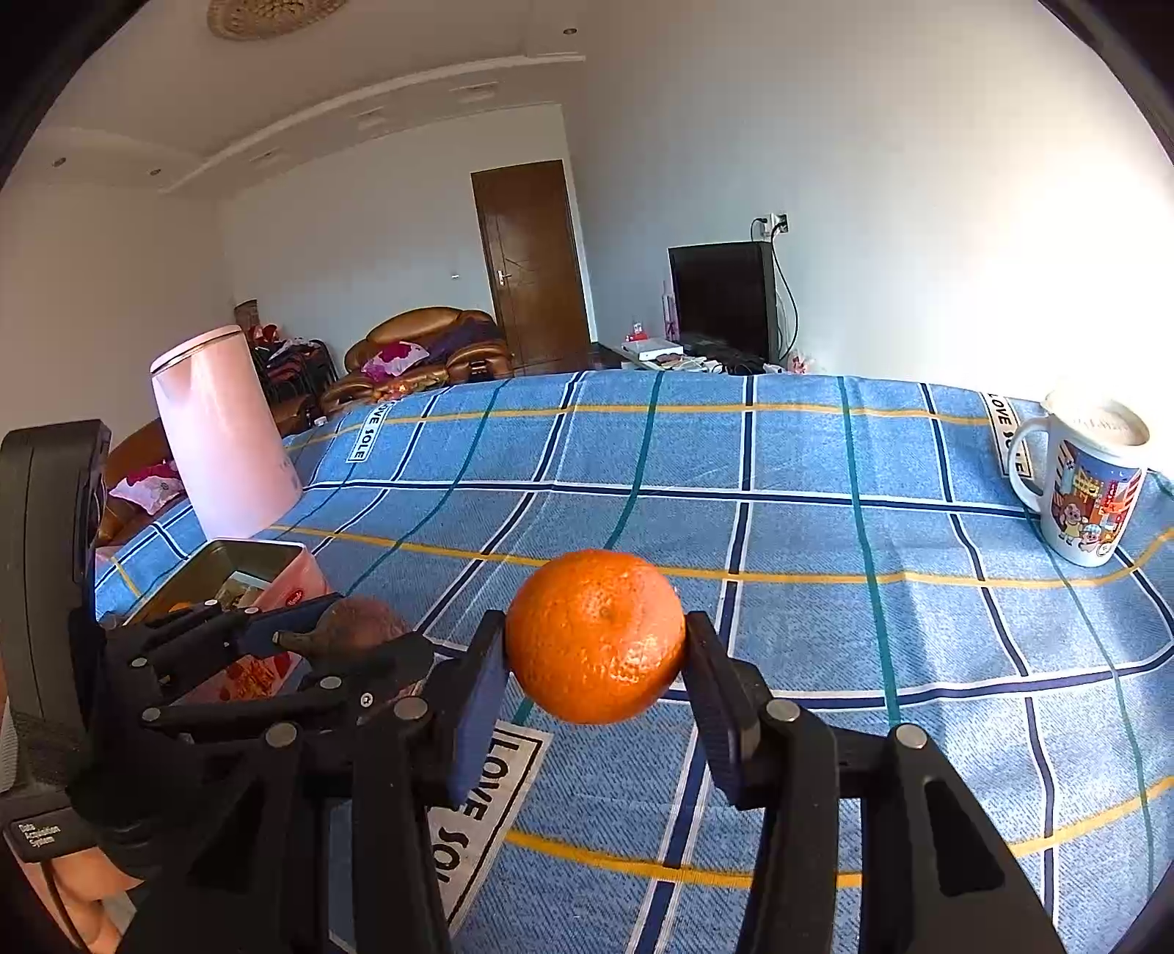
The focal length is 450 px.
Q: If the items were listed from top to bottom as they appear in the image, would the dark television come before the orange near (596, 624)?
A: Yes.
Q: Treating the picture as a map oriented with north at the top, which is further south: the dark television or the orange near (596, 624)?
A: The orange.
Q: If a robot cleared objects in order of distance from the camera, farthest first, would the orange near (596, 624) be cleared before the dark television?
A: No.
